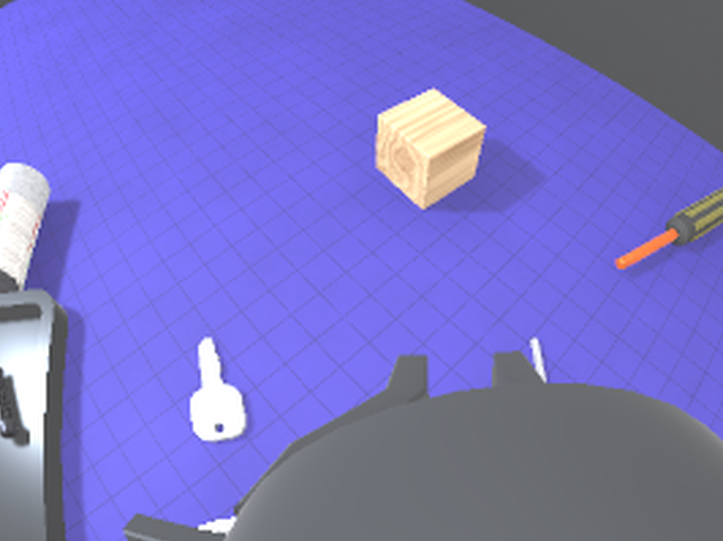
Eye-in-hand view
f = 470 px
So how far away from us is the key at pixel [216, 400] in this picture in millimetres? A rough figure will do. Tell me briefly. That's 169 millimetres.
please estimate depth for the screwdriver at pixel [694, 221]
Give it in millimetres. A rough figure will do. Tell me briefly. That's 191 millimetres.
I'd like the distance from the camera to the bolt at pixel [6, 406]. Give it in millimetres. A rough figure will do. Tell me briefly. Somewhere near 156 millimetres.
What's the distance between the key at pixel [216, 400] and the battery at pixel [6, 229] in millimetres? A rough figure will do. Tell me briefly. approx 131 millimetres
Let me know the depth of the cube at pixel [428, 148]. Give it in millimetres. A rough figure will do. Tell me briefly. That's 191 millimetres.
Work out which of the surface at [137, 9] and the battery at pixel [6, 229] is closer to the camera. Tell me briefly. The battery at pixel [6, 229].
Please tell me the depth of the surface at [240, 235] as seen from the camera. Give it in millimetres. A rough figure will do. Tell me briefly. It's 212 millimetres away.
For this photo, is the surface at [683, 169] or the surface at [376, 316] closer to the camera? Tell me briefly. The surface at [376, 316], by the look of it.
